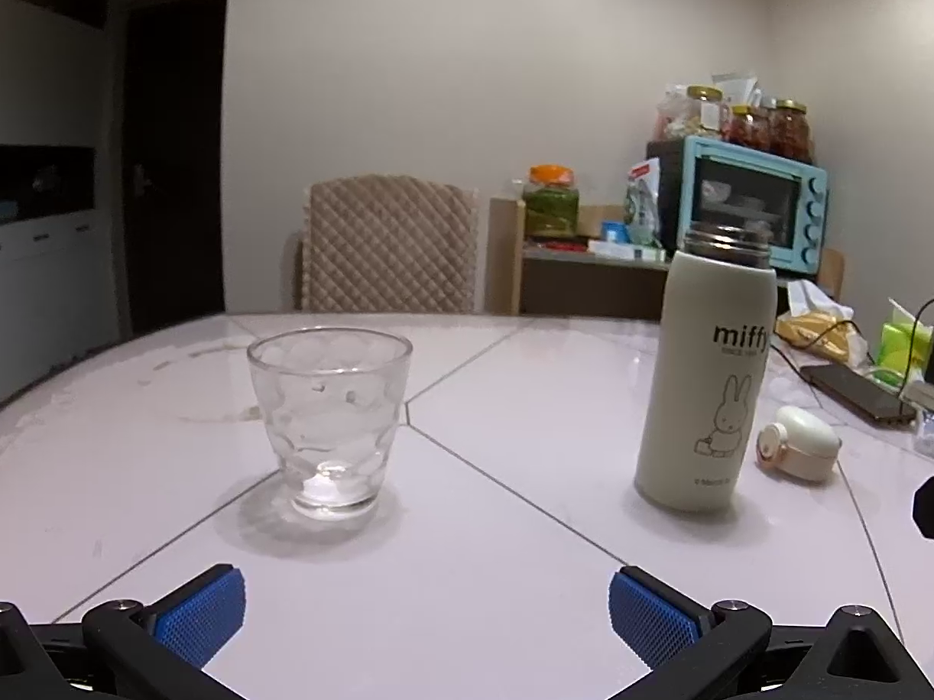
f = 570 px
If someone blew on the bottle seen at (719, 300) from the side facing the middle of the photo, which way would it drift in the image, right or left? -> right
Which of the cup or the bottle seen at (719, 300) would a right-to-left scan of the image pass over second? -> the cup
